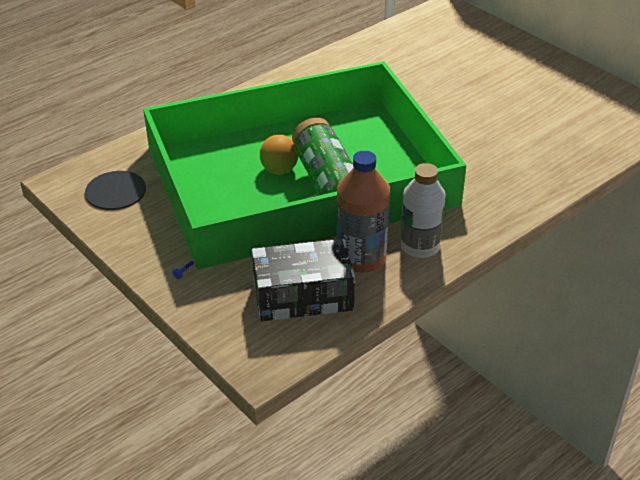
Question: How far is the bottle at x=422, y=213 from where the picture was taken (cm)? Leave out the unit.
Answer: 133

Question: which of the coaster at x=115, y=190 and the point at x=296, y=299 does the camera see from farther away
Answer: coaster at x=115, y=190

Question: Depth to the jar at x=321, y=154, please. Give it in cm. Leave out the unit.
Answer: 142

Question: distance camera the box at x=303, y=279
Give it in cm. Leave out the unit.
Answer: 126

Question: Which of the point at x=212, y=63 and the point at x=429, y=126 is at the front, depth-wise?
Answer: point at x=429, y=126

